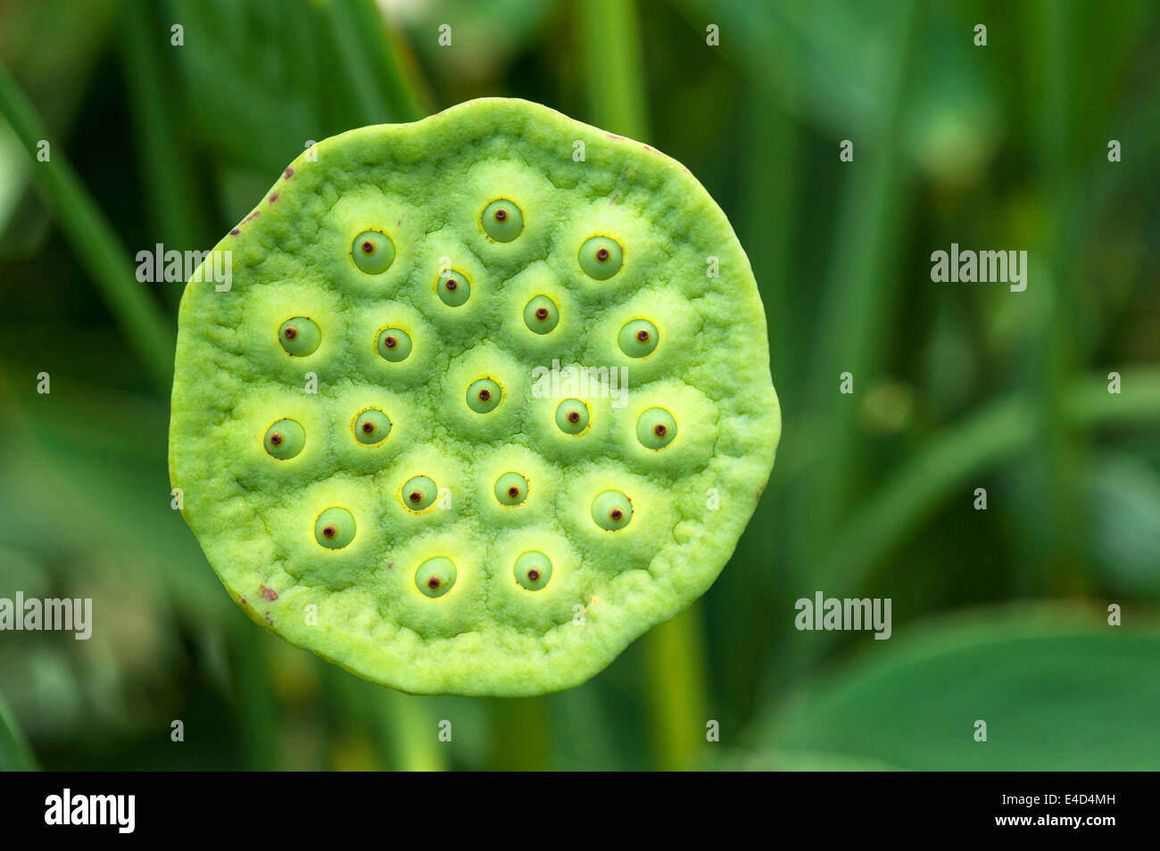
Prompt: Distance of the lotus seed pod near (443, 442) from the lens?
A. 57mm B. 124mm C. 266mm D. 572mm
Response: C. 266mm

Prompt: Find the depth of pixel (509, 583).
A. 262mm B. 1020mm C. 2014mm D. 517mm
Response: A. 262mm

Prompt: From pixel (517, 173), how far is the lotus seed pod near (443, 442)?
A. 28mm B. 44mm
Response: B. 44mm

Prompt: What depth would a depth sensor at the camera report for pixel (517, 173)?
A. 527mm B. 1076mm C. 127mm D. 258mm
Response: D. 258mm

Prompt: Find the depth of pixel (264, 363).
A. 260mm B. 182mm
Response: A. 260mm

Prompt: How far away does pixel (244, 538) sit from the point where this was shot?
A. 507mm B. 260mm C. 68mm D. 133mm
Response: B. 260mm

